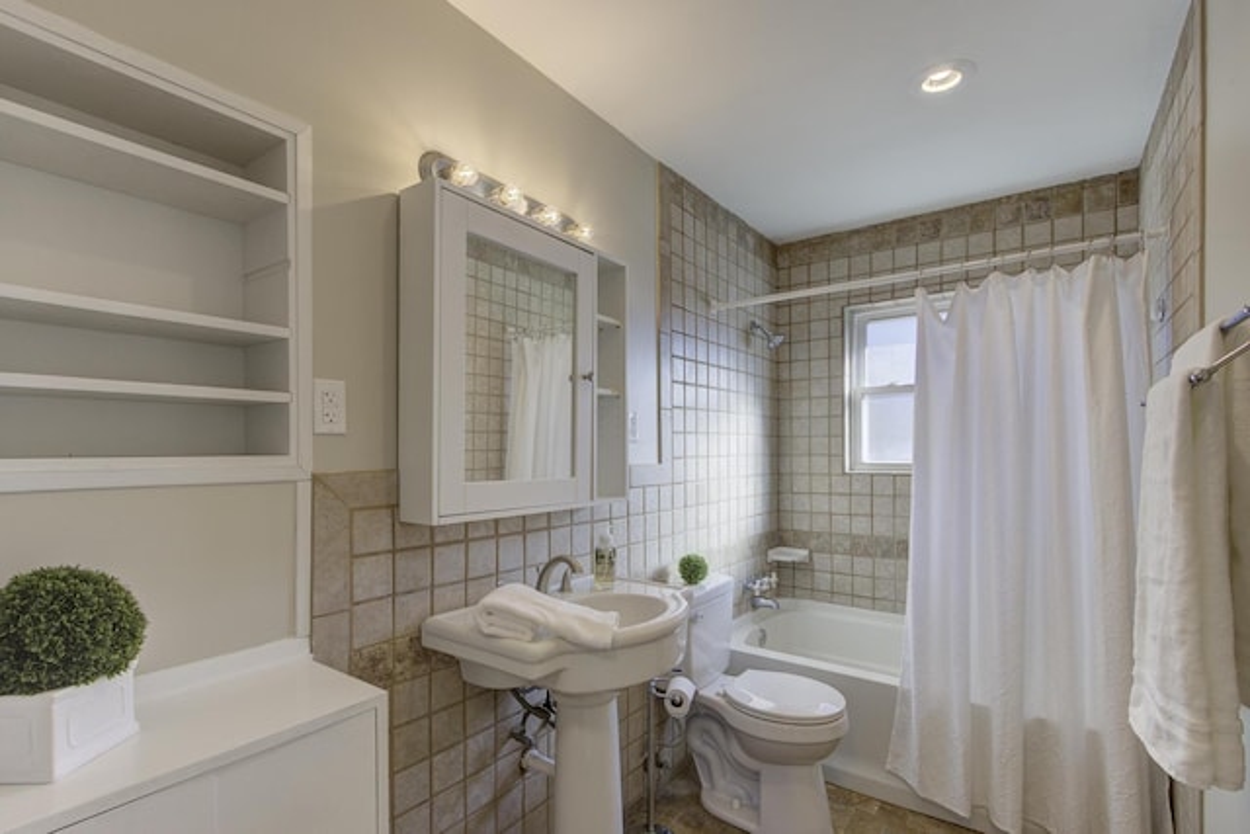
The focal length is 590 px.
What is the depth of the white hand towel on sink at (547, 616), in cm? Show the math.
Opposite edges: (476, 606), (619, 627)
Real span ≈ 31.9 cm
Span in the image = √((619 − 476)² + (627 − 606)²) = 145 px
Distance = focal length × real span / span in the image = 590 × 31.9 / 145 = 129.8 cm
